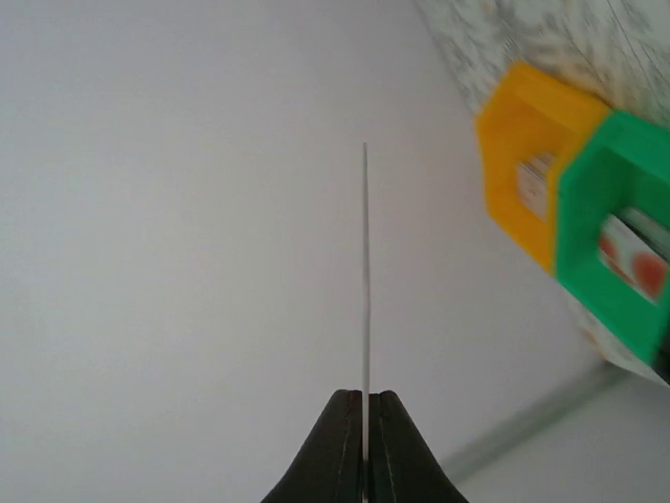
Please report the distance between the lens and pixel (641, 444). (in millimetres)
505

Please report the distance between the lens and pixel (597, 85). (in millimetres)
380

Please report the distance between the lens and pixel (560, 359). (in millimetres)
645

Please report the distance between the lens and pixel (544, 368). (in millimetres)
643

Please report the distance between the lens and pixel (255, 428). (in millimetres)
610

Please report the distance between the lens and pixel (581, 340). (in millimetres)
646

